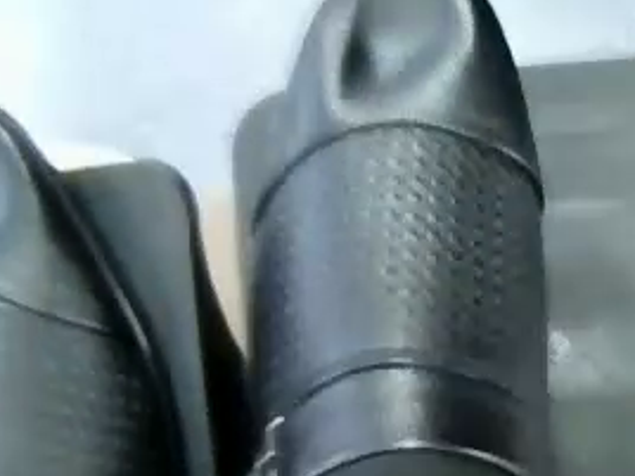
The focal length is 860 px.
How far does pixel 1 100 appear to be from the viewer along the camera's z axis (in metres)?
1.574

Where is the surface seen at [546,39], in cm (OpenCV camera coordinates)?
(36.9, -33.5, 136.4)

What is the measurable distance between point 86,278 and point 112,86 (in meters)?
1.331

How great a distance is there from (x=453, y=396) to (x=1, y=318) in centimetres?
14.5

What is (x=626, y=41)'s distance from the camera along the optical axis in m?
1.335

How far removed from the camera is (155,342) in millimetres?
271

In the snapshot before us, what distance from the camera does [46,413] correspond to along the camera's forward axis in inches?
9.29

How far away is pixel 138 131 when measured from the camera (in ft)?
4.873

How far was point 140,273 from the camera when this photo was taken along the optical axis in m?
0.273

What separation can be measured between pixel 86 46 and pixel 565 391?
1.464 m

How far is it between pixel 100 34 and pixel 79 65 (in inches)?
2.71

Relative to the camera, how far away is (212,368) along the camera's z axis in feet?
0.895

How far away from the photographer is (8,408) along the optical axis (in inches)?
9.12

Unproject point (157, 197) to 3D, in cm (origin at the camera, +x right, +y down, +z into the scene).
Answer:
(-5.1, -1.3, 27.2)

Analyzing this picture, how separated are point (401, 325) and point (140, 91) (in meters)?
1.404

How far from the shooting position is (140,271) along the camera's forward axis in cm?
27.3

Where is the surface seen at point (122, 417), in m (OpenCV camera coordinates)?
(-0.059, 0.052, 0.248)
